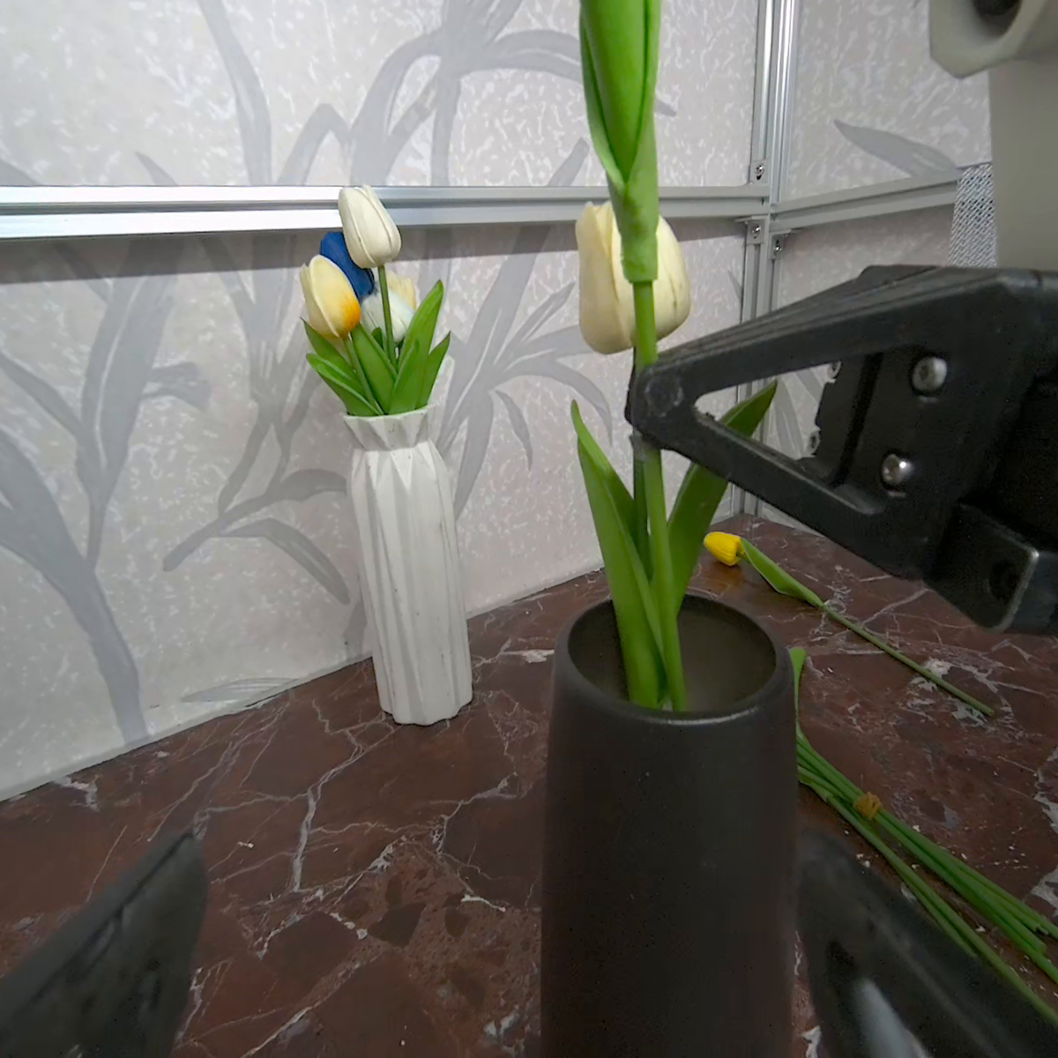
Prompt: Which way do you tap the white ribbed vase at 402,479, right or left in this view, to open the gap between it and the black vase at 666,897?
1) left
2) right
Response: 1)

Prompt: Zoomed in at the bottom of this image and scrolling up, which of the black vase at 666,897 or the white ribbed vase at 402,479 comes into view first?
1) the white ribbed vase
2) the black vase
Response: 2)

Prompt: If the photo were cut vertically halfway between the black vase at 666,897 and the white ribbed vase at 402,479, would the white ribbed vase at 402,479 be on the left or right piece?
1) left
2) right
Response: 1)

